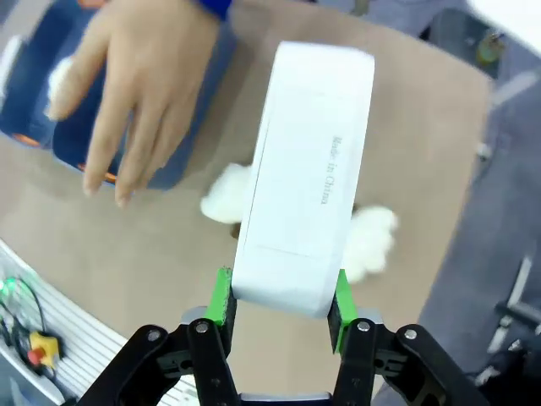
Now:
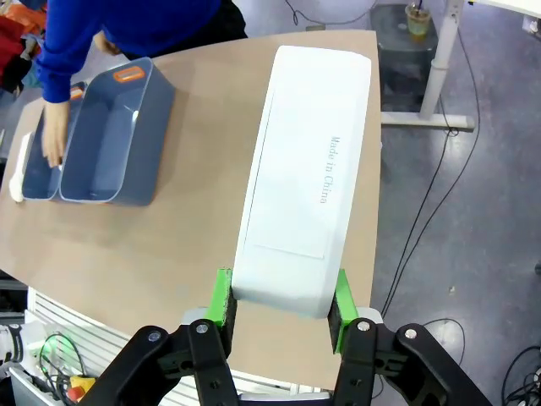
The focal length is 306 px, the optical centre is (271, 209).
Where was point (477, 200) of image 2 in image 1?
[469, 228]
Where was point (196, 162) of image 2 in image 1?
[249, 157]
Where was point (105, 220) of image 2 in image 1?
[104, 187]
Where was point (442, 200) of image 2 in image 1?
hidden
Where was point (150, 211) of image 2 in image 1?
[171, 199]
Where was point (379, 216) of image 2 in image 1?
hidden
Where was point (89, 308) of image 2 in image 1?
[68, 286]
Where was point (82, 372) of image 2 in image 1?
[42, 327]
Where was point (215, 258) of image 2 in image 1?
hidden
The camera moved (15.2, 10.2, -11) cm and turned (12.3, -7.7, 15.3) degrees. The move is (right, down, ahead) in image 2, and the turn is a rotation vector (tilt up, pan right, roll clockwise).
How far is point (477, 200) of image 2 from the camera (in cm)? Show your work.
Same point in image 1: (469, 228)
Lens distortion: too large to triangulate
Estimated depth: about 112.0 cm
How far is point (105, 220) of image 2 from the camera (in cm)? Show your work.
Same point in image 1: (104, 187)
Lens distortion: too large to triangulate
Estimated depth: about 57.0 cm
